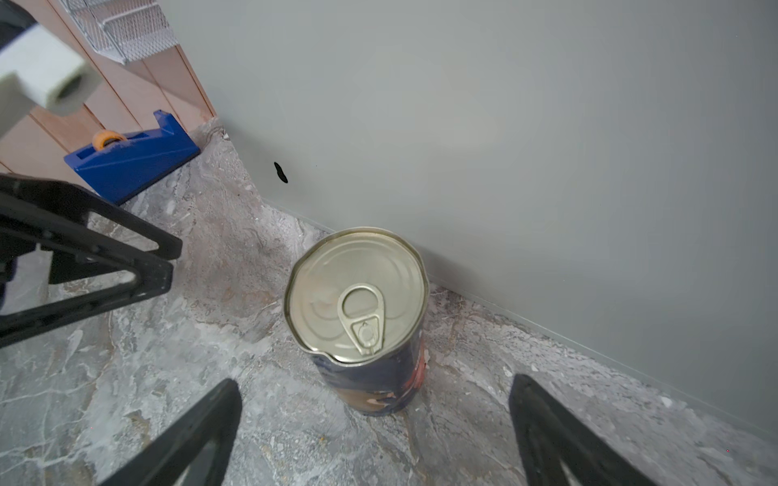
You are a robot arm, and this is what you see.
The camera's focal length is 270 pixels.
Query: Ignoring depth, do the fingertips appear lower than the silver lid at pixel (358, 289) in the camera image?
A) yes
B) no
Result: A
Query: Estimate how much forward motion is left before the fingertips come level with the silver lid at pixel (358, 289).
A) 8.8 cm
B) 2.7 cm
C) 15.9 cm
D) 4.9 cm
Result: D
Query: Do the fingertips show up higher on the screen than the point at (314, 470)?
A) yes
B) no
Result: A
